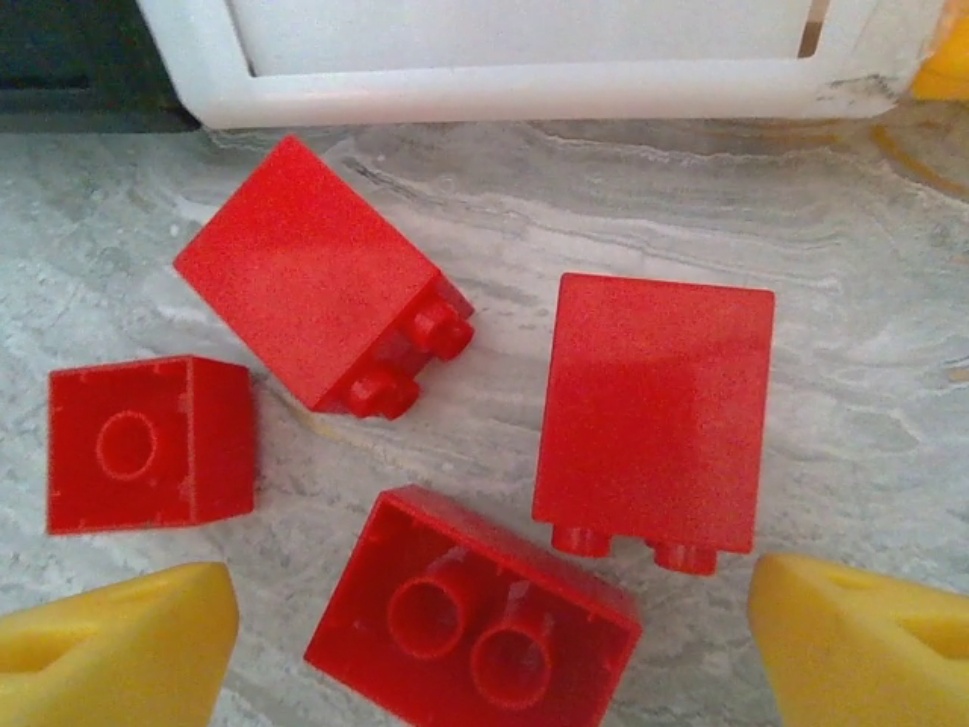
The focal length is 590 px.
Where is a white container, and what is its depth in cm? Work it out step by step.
Pixel: (250, 61)
Endpoints: (165, 64), (919, 64)
Size in pixels = 919 − 165 = 754 px
True size ≈ 11.8 cm
Depth = focal length × true size ÷ size in pixels = 590 × 11.8 ÷ 754 = 9.2 cm
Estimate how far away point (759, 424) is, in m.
0.084
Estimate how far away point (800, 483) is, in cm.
11.1
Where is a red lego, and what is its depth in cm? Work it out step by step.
Pixel: (456, 624)
Endpoints: (345, 568), (609, 700)
Size in pixels = √((609 − 345)² + (700 − 568)²) = 295 px
True size ≈ 4.7 cm
Depth = focal length × true size ÷ size in pixels = 590 × 4.7 ÷ 295 = 9.4 cm
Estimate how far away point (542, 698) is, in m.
0.096
